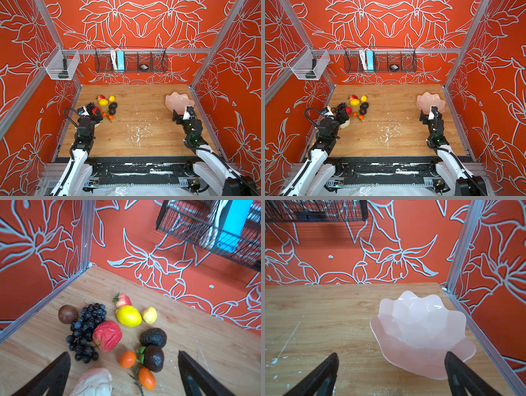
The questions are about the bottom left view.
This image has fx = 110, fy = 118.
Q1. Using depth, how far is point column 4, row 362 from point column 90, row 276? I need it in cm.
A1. Roughly 37.6 cm in a straight line.

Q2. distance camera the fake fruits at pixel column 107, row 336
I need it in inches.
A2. Estimated at 10.6 in.

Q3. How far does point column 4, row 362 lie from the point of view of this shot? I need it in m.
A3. 0.214 m, roughly.

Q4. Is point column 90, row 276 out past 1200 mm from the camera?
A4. Nope

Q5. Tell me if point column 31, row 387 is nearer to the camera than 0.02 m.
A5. Nope

